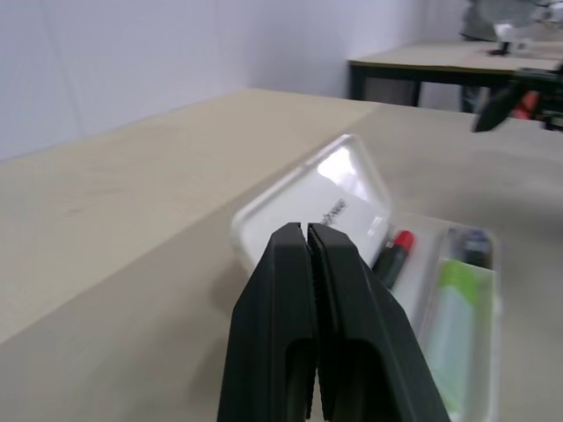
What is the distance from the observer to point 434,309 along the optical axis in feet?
0.789

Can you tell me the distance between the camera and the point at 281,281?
6.8 cm

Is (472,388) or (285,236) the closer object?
(285,236)

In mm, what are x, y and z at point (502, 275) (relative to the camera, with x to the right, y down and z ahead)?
(177, 50, 274)

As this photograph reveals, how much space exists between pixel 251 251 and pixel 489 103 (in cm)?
27.6

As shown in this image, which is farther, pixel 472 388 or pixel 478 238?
pixel 478 238

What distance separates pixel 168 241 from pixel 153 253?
21 mm

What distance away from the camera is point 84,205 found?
389mm

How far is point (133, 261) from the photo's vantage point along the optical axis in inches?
11.57

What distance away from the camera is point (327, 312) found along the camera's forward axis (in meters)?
0.065

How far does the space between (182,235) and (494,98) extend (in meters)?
0.317

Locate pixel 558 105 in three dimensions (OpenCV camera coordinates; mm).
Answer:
(239, -94, 295)

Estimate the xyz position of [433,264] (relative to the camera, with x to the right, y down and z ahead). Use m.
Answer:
(0.124, 0.042, 0.283)

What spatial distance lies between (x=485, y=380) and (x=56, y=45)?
0.711m

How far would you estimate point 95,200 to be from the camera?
399mm

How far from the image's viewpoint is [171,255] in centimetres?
30.2

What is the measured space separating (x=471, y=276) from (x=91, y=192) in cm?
41.3

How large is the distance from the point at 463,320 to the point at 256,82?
0.825m

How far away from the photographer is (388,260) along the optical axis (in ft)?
0.898

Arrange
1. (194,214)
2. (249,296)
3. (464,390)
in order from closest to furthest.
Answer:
(249,296) → (464,390) → (194,214)

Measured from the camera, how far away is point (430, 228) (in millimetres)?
329

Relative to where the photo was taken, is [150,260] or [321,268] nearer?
[321,268]

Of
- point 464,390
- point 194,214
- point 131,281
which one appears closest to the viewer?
point 464,390
